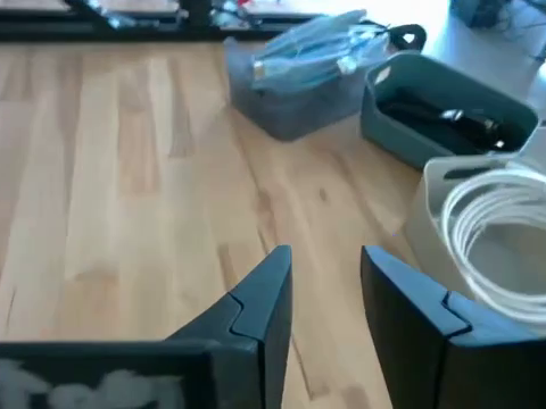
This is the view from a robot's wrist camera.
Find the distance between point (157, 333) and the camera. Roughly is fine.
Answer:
30 cm
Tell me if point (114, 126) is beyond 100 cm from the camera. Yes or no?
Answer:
No
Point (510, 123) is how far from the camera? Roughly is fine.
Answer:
46 cm
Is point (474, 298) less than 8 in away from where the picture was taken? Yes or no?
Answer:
No
